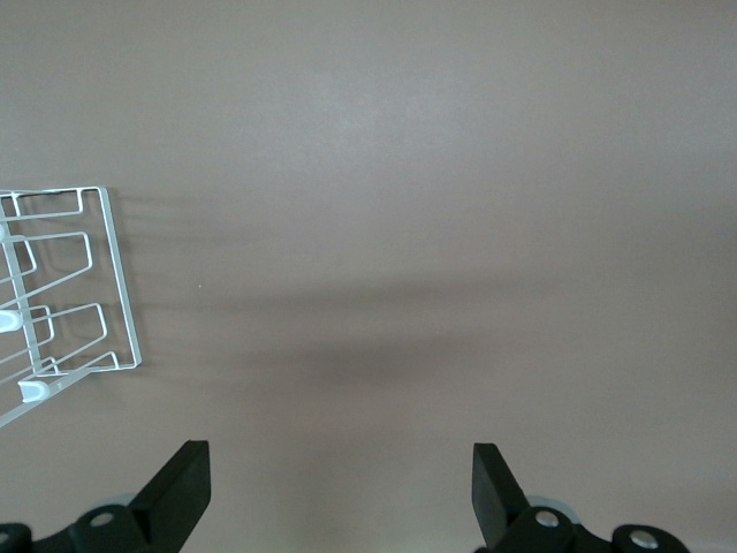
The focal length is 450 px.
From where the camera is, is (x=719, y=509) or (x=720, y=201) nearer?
(x=720, y=201)

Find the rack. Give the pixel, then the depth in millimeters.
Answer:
[68, 288], 552 millimeters

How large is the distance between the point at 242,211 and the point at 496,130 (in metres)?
0.31

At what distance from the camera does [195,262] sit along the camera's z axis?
21.52 inches

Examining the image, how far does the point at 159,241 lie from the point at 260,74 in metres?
0.23

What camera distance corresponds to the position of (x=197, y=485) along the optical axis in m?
0.14

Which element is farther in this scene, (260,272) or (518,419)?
(518,419)

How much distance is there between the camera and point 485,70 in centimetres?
50.1

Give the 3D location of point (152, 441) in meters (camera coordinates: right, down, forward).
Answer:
(-0.296, 0.216, 0.597)

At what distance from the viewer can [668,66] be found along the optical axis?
49.9 centimetres

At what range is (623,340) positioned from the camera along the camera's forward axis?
0.57 metres

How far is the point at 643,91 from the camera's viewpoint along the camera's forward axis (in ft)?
1.66

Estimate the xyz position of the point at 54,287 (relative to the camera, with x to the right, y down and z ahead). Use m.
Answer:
(-0.396, 0.007, 0.552)

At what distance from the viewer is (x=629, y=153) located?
519 mm

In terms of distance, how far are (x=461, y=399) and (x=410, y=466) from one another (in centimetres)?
11.8

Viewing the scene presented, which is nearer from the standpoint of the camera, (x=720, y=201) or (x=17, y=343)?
(x=720, y=201)

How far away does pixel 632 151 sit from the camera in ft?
1.70

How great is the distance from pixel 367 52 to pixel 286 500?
1.915ft
